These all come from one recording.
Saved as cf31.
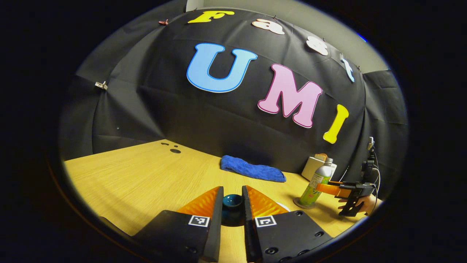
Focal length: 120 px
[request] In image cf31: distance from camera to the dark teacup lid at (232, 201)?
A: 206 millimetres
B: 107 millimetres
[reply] B: 107 millimetres
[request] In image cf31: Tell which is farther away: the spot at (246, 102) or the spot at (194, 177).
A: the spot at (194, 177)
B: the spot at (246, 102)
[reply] B: the spot at (246, 102)
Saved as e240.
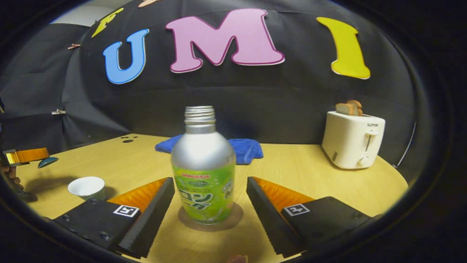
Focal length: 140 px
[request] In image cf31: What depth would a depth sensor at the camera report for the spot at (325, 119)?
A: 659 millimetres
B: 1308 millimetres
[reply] A: 659 millimetres
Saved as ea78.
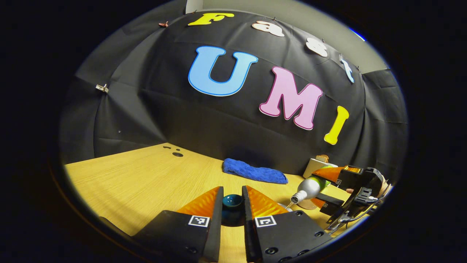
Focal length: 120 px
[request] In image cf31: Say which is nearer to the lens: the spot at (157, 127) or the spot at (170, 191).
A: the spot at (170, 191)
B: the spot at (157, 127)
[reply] A: the spot at (170, 191)
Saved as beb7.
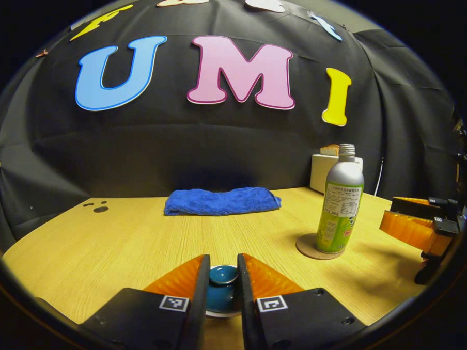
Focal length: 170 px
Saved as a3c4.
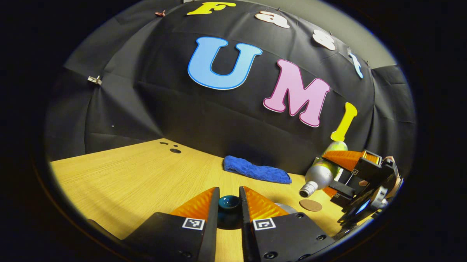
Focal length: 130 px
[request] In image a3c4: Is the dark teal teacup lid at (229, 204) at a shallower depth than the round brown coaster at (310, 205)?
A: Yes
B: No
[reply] A: Yes
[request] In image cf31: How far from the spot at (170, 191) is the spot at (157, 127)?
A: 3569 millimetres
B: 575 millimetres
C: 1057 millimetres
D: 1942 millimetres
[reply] B: 575 millimetres
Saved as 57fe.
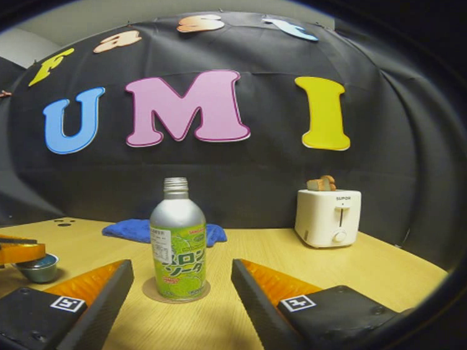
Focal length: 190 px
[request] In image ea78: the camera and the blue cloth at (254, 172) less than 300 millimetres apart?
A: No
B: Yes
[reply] A: No
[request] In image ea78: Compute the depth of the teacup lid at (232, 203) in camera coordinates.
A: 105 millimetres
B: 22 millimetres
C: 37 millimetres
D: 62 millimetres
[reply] A: 105 millimetres
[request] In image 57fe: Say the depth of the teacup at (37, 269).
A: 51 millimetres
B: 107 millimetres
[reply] B: 107 millimetres
